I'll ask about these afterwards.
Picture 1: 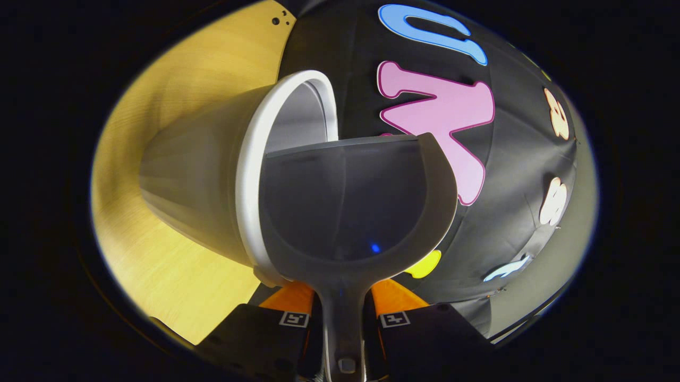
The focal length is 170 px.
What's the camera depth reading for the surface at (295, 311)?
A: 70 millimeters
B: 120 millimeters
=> A
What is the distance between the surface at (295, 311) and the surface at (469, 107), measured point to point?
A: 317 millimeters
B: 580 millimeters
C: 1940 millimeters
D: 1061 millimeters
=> B
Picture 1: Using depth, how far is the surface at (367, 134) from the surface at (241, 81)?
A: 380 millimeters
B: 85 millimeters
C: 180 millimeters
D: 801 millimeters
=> A
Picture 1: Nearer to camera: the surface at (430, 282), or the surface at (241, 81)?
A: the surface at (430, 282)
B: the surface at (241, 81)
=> B
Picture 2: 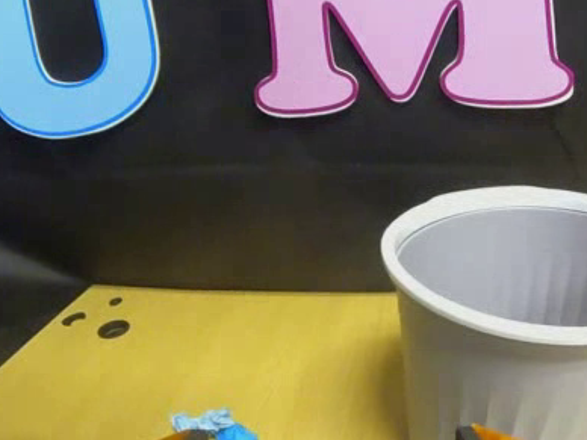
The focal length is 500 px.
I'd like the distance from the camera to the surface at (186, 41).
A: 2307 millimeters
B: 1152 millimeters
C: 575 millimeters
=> C
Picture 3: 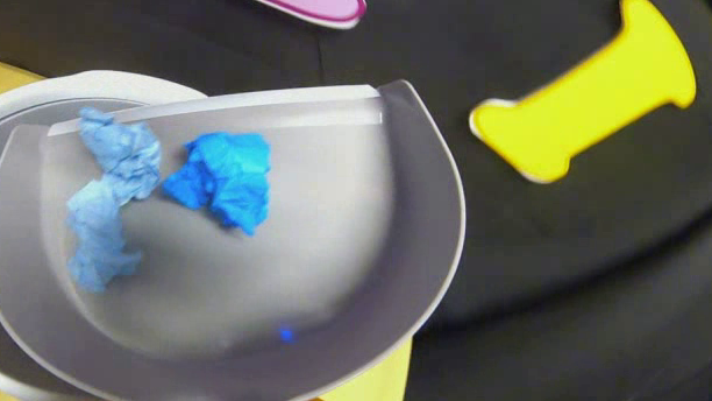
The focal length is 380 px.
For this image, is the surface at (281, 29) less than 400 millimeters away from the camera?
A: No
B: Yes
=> B
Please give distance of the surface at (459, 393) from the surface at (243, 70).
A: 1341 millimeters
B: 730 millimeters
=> B
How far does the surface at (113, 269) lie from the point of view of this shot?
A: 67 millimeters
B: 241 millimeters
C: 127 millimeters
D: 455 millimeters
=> C
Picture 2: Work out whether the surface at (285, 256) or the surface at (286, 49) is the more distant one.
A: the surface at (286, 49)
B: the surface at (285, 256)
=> B
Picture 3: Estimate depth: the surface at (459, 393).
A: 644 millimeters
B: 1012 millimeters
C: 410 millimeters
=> A
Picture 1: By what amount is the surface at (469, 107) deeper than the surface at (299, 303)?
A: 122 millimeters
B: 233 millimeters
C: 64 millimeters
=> B
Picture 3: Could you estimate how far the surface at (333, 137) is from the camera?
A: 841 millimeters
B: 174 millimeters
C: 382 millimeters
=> B
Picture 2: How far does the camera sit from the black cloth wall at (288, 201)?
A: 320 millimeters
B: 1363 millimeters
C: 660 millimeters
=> C
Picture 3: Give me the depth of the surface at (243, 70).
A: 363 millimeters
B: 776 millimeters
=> A
